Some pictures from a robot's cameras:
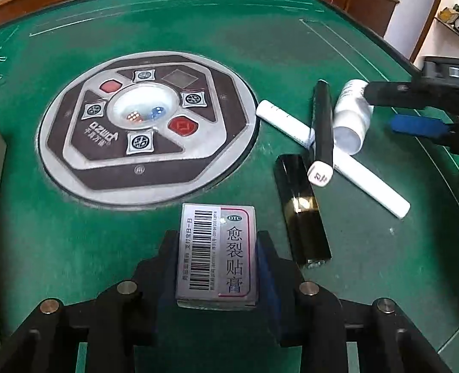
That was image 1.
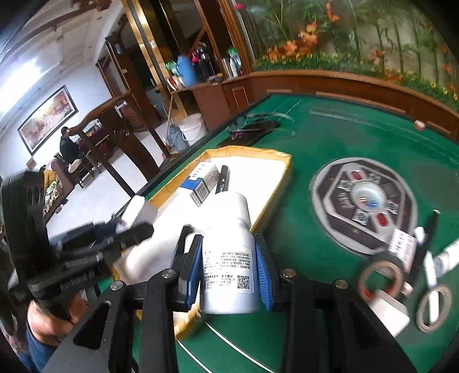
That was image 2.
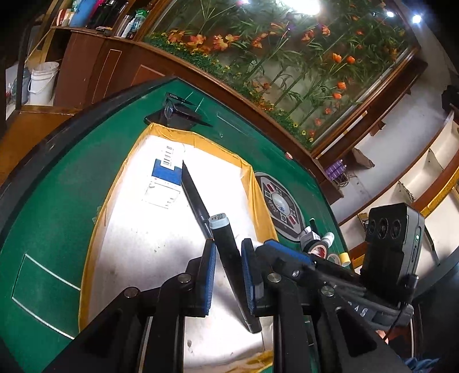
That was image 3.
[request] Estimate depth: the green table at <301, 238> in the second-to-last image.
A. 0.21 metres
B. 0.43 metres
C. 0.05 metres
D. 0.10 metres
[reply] A
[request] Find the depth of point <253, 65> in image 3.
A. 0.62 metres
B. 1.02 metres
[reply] B
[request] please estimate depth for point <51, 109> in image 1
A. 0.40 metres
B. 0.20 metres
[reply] B
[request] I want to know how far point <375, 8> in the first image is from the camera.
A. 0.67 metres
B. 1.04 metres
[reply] B
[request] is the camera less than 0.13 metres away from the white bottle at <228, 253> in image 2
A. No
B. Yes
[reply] B
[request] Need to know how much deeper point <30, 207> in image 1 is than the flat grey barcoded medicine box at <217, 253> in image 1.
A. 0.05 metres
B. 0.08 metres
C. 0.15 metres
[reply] A
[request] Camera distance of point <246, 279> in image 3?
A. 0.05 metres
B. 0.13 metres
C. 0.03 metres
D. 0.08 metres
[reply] D
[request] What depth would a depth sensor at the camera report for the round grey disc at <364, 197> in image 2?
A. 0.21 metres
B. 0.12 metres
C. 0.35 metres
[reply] A
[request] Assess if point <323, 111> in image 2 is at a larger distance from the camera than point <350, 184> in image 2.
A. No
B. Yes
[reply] B
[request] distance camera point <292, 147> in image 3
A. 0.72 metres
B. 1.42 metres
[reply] B
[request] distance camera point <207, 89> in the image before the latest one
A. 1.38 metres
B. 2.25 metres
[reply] A
